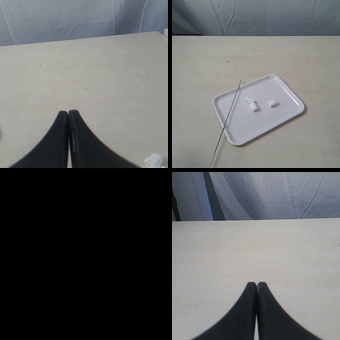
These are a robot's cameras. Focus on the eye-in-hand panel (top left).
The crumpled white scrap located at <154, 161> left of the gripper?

no

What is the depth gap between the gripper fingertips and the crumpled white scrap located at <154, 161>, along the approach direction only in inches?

3.5

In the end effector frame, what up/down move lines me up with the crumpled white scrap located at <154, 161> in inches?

down 5.0

